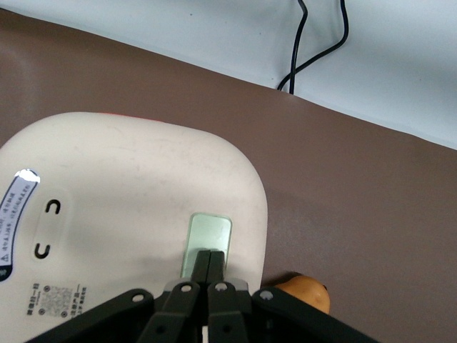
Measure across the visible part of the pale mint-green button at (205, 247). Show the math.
Actual size ≈ 2.6 cm
Endpoints: (186, 244), (227, 251)
Size in pixels = √((227 - 186)² + (251 - 244)²) = 42 px
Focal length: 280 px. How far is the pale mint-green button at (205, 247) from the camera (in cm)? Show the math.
Depth = focal length · actual size / size in pixels = 280 · 2.6 / 42 = 17.3 cm
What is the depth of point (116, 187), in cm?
17.4
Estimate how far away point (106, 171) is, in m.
0.176
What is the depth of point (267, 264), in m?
0.342
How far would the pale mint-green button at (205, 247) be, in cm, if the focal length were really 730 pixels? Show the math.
Depth = focal length · actual size / size in pixels = 730 · 2.6 / 42 = 45.2 cm
